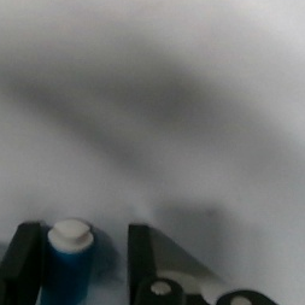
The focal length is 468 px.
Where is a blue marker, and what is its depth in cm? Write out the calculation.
Location: (63, 300)
Endpoints: (40, 294), (85, 299)
Size in pixels = sqrt((85 - 40)^2 + (299 - 294)^2) = 45 px
True size ≈ 1.5 cm
Distance from the camera = focal length * true size / size in pixels = 468 * 1.5 / 45 = 15.6 cm
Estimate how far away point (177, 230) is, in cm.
16.1
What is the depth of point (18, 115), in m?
0.16
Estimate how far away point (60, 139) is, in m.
0.16
